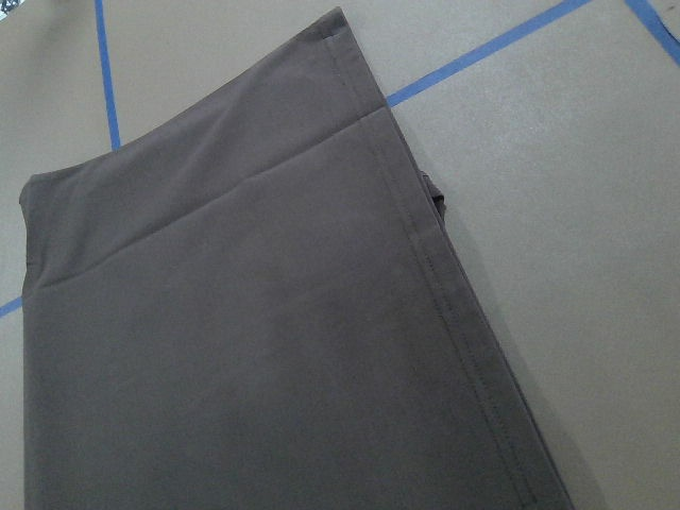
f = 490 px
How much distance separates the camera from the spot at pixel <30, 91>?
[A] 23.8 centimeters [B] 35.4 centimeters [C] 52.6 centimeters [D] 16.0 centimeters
C
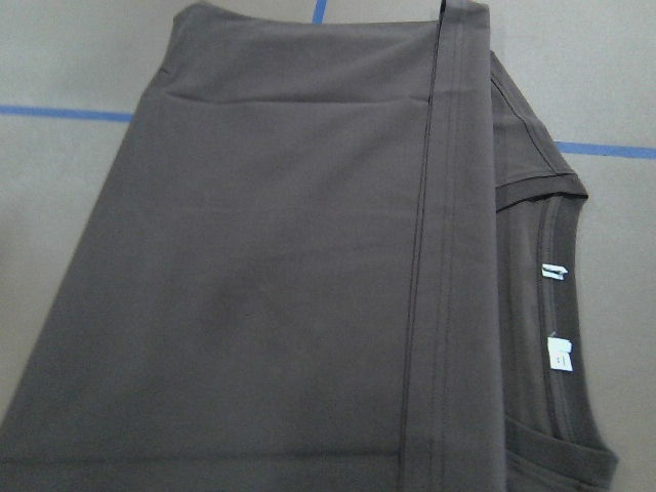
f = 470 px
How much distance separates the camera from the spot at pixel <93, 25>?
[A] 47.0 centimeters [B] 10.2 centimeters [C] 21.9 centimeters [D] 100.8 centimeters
A
